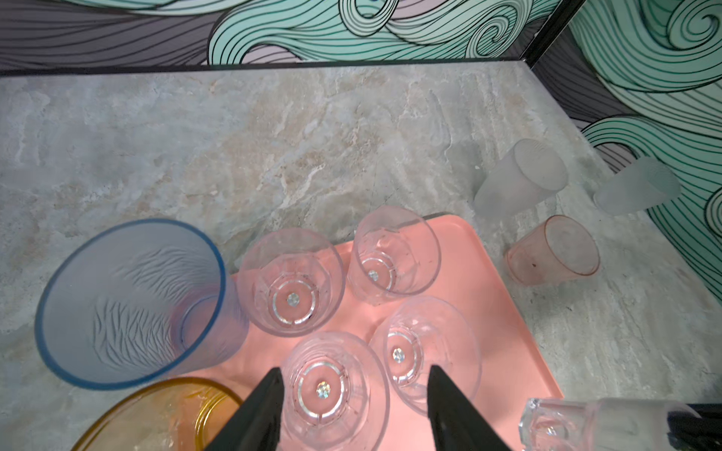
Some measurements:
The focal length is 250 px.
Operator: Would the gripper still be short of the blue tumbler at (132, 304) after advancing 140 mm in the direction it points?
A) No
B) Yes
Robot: A) No
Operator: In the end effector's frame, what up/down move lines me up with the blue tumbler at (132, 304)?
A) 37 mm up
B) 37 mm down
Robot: B) 37 mm down
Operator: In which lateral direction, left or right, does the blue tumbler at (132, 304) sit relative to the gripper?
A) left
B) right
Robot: A) left
